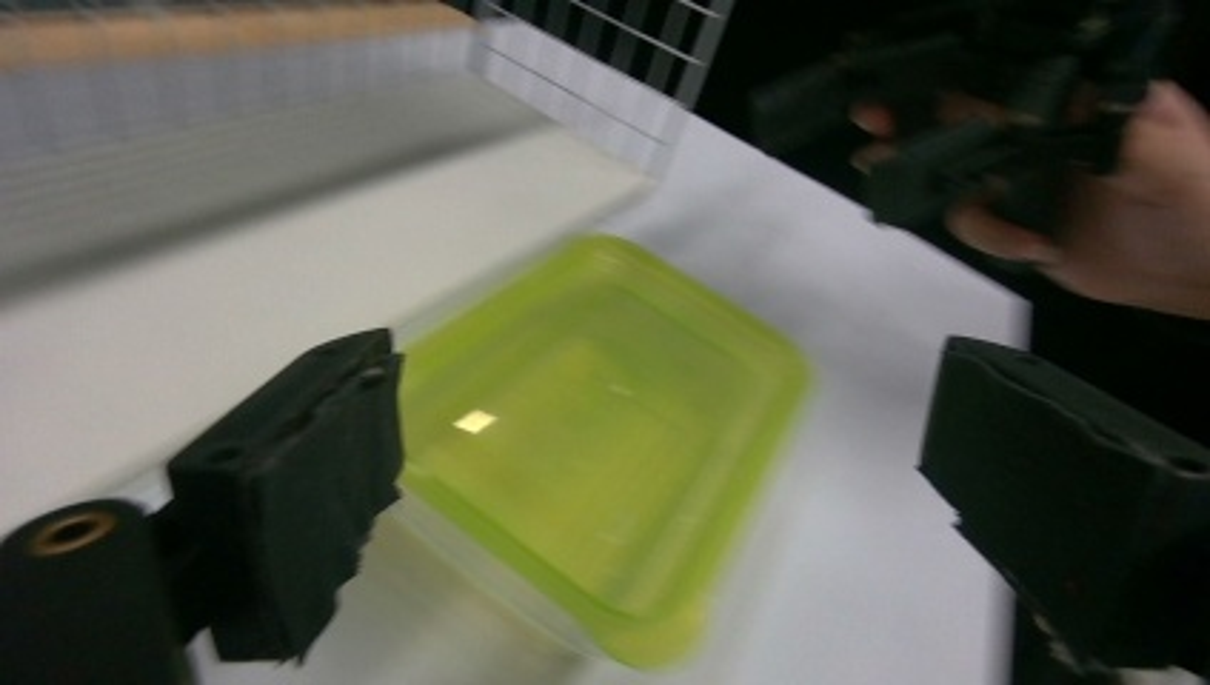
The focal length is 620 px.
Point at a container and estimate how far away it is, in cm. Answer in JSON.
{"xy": [600, 435], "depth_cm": 24.7}
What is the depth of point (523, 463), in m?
0.225
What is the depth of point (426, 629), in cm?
17.6
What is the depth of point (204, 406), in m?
0.188
